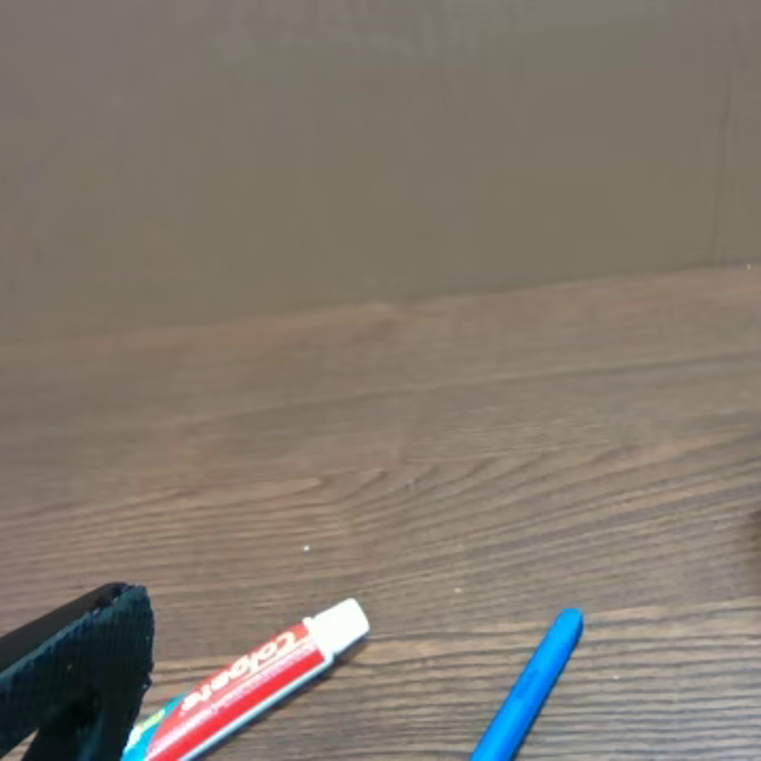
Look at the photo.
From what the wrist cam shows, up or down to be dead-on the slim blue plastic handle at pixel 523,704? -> Down, toward the slim blue plastic handle at pixel 523,704.
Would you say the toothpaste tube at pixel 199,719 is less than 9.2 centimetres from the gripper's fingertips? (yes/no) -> no
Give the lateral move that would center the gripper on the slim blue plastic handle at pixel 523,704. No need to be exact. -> 2 centimetres right, roughly.
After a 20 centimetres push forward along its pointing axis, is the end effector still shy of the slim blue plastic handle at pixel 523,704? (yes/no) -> no
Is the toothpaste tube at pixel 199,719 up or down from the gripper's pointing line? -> In the end effector's frame, the vertical direction toward the toothpaste tube at pixel 199,719 is down.
